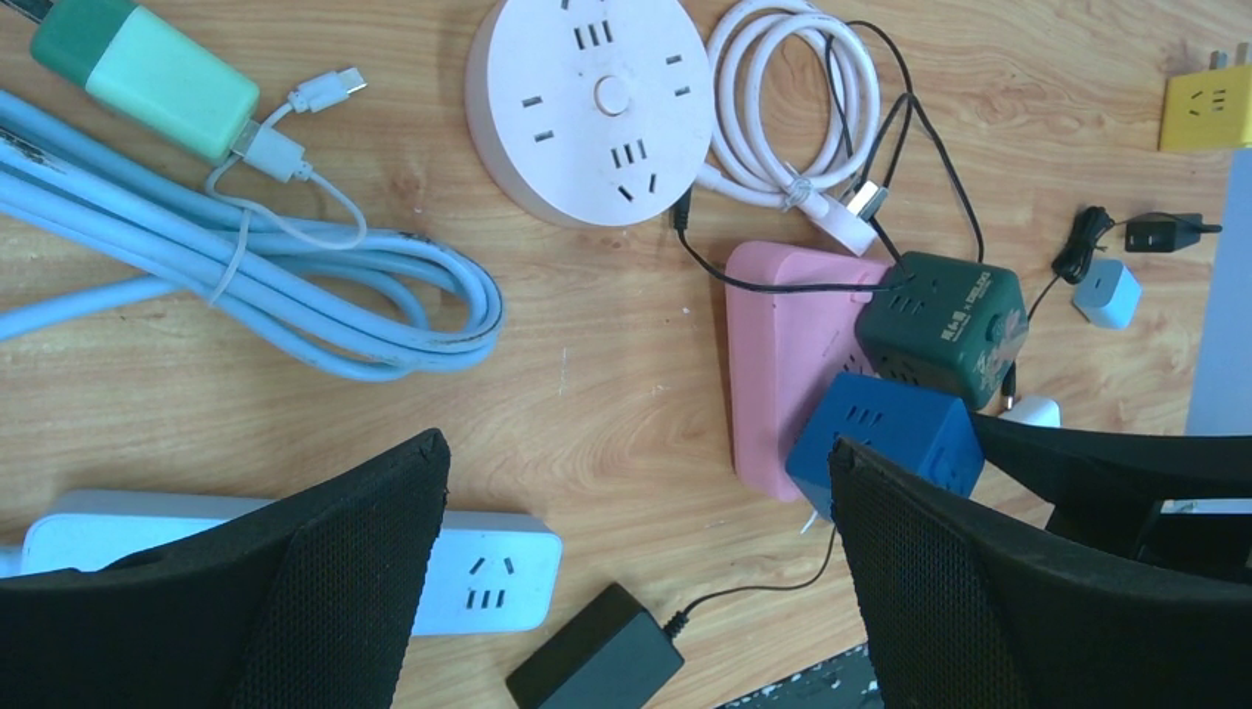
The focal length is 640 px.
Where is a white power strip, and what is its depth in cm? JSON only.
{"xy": [493, 564], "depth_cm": 25.7}
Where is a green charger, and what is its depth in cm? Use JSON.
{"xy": [102, 43], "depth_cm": 16.2}
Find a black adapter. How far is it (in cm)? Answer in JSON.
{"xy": [606, 663], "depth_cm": 29.0}
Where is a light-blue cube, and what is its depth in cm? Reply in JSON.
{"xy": [1106, 294], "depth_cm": 48.9}
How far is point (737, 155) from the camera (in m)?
0.310
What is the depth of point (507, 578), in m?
0.261
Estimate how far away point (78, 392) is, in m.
0.202
